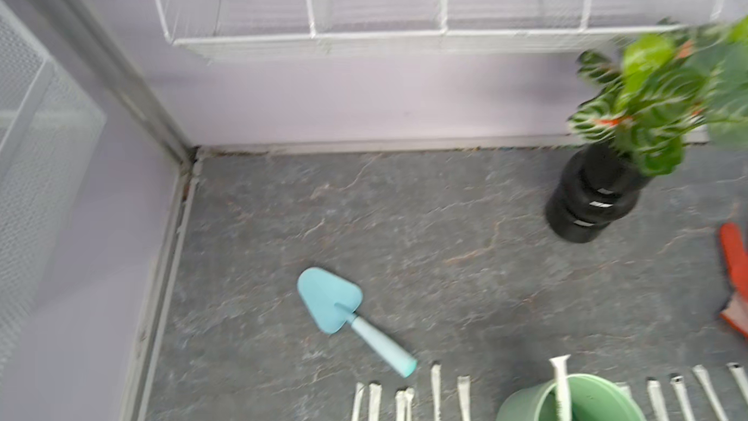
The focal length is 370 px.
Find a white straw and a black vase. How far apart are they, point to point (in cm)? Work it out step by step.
White straw: pixel (357, 397), depth ≈ 47.9 cm
Black vase: pixel (600, 181), depth ≈ 44.4 cm
Gap across the image ≈ 39.4 cm
Depth gap = 47.9 − 44.4 = 3.5 cm
Total distance = √(gap across the image² + depth gap²) = √(39.4² + 3.5²) = 39.6 cm
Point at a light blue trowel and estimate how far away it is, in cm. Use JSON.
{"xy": [332, 297], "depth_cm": 52.4}
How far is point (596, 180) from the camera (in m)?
0.449
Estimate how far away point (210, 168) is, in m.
0.621
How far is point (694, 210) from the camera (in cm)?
58.4
